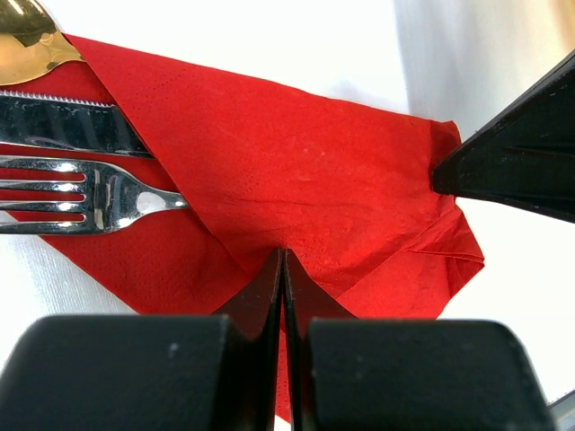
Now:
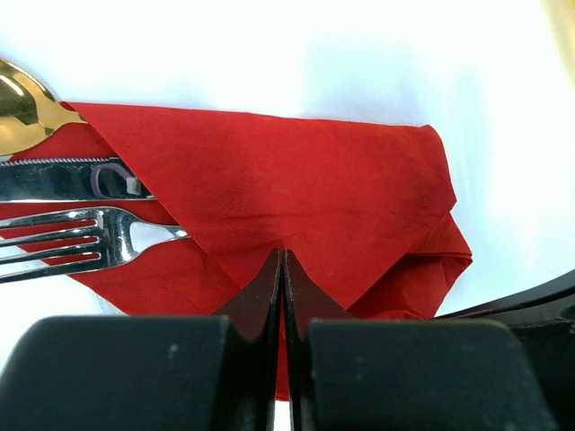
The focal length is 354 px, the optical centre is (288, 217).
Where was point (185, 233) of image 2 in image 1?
[187, 204]
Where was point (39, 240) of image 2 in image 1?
[13, 190]
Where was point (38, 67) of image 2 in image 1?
out of view
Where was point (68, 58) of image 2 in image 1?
out of view
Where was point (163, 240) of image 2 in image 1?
[161, 208]
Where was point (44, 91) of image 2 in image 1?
[44, 14]
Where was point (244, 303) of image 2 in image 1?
on the gripper
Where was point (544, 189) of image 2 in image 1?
hidden
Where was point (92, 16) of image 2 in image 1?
out of view
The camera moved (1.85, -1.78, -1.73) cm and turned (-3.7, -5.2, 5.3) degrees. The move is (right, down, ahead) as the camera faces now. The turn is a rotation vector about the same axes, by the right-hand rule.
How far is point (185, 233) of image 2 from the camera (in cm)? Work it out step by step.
In image 1: (187, 204)
Lens distortion: small
With the camera's turn undone = (187, 204) rotated by (3.7, 5.2, -5.3) degrees = (219, 189)
Disparity in y = 189 − 233 = -44 px
Pixels from centre = 189 − 217 = -28 px
Depth = (focal length × move down − pixels from centre × move ahead) / disparity = (354 × (-1.78) − (-28) × (-1.73)) / (-44) = (-630.12 − 48.44) / (-44) = -678.56 / (-44) = 15.4 cm
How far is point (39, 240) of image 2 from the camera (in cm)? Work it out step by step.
In image 1: (13, 190)
Lens distortion: small
With the camera's turn undone = (13, 190) rotated by (3.7, 5.2, -5.3) degrees = (58, 192)
Disparity in y = 192 − 240 = -48 px
Pixels from centre = 192 − 217 = -25 px
Depth = (focal length × move down − pixels from centre × move ahead) / disparity = (354 × (-1.78) − (-25) × (-1.73)) / (-48) = (-630.12 − 43.25) / (-48) = -673.37 / (-48) = 14.0 cm
